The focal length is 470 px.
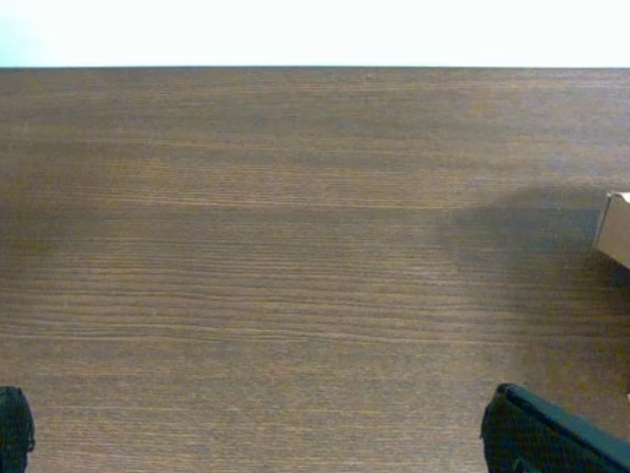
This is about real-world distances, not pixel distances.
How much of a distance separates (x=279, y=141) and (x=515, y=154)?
0.194m

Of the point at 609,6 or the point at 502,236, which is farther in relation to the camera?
the point at 609,6

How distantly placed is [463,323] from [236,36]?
0.301 metres

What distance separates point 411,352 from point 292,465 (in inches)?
4.18

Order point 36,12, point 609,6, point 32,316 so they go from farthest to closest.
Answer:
point 609,6 > point 36,12 > point 32,316

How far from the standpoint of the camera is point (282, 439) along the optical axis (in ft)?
0.948

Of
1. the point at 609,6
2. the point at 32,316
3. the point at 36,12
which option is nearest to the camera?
the point at 32,316

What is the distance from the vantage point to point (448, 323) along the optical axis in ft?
1.089

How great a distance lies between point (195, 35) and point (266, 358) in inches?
11.19

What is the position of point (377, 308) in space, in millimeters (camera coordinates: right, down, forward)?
(43, 51, 333)

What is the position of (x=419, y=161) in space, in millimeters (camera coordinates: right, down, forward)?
(84, -61, 395)

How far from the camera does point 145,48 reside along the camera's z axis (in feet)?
1.355

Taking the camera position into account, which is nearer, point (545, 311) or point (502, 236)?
point (545, 311)

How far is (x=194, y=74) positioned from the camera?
1.399 feet

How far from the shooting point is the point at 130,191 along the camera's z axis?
1.196ft

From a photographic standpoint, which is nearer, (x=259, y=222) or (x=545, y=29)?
(x=259, y=222)

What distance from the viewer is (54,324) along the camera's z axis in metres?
0.310

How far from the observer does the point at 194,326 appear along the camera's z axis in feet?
1.041

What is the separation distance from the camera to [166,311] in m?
0.321

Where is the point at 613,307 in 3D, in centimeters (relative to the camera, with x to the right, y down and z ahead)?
(20.6, 4.9, 34.6)

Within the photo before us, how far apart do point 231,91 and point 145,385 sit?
10.27 inches

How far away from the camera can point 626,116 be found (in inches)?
16.88

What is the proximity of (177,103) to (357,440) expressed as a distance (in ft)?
1.015
